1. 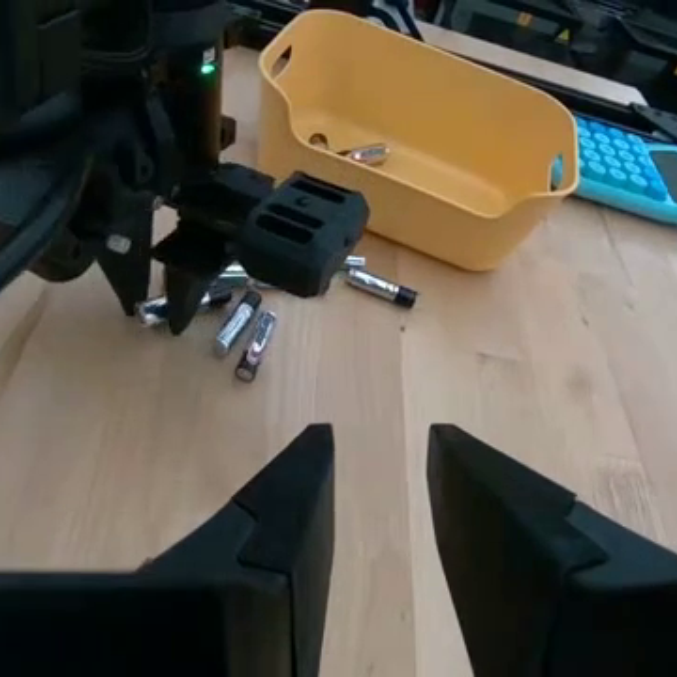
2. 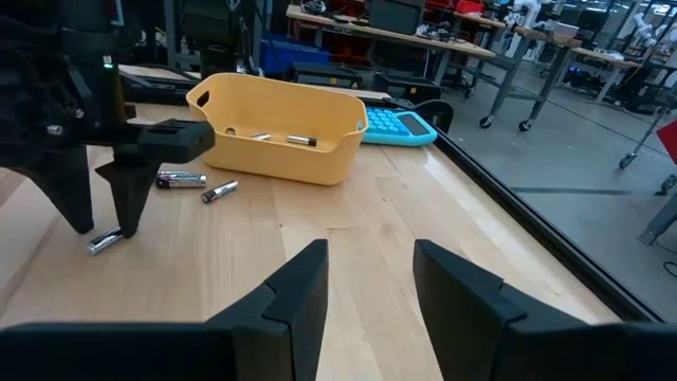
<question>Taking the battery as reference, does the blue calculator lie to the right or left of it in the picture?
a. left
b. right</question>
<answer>b</answer>
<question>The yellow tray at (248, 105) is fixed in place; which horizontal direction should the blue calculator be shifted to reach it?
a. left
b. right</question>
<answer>a</answer>
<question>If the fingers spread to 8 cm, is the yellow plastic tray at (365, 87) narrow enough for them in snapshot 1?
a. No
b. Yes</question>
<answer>a</answer>
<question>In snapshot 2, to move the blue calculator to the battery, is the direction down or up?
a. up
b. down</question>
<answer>b</answer>
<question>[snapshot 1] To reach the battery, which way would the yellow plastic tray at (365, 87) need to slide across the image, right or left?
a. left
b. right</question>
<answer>a</answer>
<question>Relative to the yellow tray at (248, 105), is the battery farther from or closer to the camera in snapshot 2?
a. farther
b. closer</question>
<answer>b</answer>
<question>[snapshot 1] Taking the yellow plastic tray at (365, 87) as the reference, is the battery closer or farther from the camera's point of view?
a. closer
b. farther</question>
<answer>a</answer>
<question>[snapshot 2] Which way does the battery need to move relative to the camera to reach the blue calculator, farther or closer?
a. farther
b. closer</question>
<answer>a</answer>
